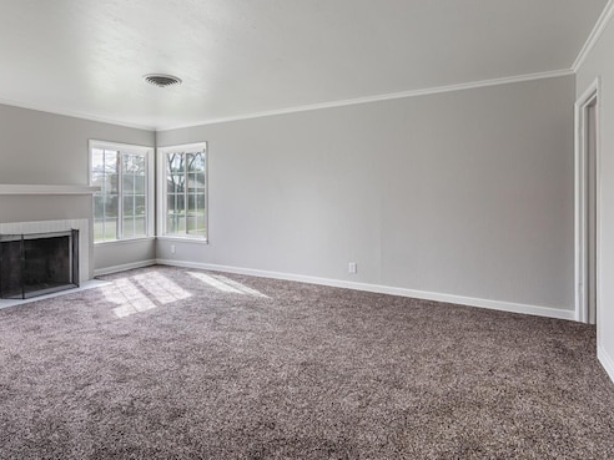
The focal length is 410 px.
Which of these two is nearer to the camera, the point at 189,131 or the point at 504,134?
the point at 504,134

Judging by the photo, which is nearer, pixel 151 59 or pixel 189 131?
pixel 151 59

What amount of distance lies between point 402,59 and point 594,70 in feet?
4.68

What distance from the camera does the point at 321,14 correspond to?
2.74 metres

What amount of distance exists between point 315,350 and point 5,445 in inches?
77.3

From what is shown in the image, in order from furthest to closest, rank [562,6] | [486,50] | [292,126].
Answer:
[292,126] → [486,50] → [562,6]

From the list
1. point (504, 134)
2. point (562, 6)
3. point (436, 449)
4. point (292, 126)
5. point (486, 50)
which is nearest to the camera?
point (436, 449)

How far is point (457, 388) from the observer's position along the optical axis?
256 cm

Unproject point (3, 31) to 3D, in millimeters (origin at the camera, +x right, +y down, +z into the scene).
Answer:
(-2204, -1438, 2863)

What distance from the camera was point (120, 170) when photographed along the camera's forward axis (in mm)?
6340

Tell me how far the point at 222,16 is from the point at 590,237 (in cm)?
362

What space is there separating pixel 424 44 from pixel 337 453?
297cm

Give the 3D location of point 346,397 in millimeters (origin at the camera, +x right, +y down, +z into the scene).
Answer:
(226, 979, 2420)

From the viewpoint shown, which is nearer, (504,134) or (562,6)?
(562,6)

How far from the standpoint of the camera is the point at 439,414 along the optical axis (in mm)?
2248

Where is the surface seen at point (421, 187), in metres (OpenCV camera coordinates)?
(1.28, -0.48, 4.72)

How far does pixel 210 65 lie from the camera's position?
12.1ft

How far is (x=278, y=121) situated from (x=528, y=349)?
13.1 ft

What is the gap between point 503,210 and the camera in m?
4.30

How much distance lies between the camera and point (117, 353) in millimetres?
3022

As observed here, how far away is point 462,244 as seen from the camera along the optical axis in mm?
4533

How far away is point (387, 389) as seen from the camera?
8.27ft

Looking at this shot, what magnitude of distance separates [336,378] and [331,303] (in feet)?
6.13
